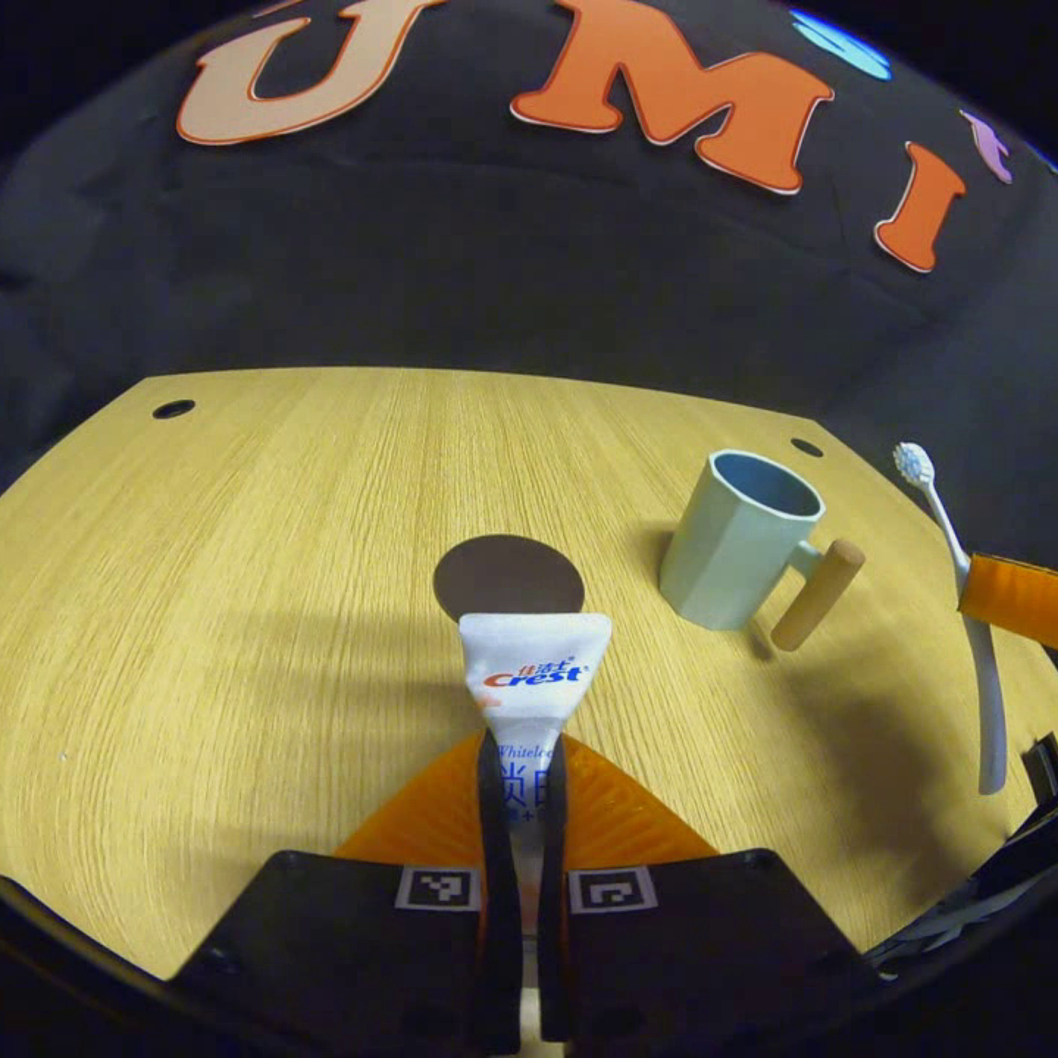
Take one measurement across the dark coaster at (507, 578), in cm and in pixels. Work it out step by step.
True size ~ 10.3 cm
Edge pixels: (432, 581), (577, 570)
Size in pixels = sqrt((577 - 432)**2 + (581 - 570)**2) = 145 px
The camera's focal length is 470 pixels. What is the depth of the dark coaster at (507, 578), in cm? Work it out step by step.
Depth = focal length * true size / size in pixels = 470 * 10.3 / 145 = 33.4 cm
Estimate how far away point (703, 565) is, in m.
0.287
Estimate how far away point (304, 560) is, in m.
0.291
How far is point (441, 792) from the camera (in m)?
0.098
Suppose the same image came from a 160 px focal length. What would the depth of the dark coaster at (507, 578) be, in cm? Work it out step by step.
Depth = focal length * true size / size in pixels = 160 * 10.3 / 145 = 11.4 cm
